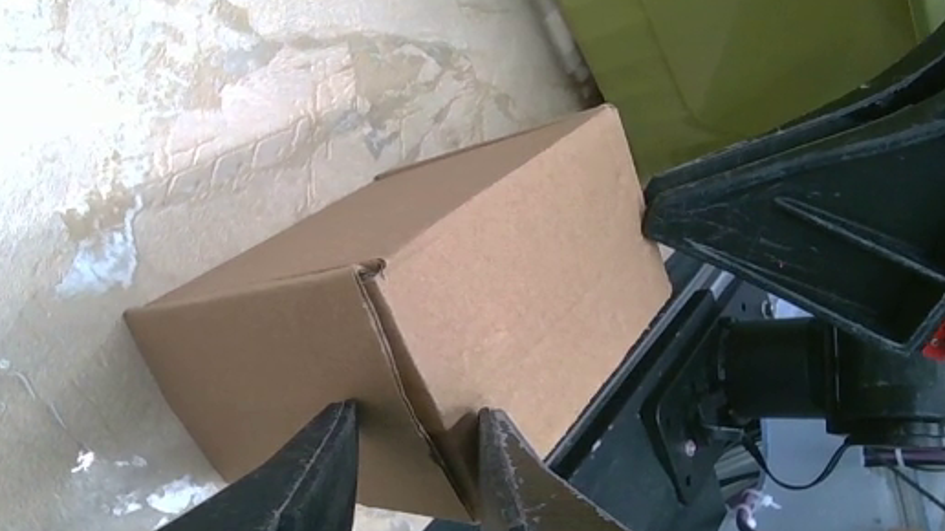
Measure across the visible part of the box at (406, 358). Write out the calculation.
Actual span ~ 13.8 cm
Opposite edges: (214, 461), (640, 233)
Span in pixels = sqrt((640 - 214)**2 + (461 - 233)**2) = 483 px
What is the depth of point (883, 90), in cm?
20.3
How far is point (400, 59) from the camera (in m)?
0.284
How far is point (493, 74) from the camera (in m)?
0.327
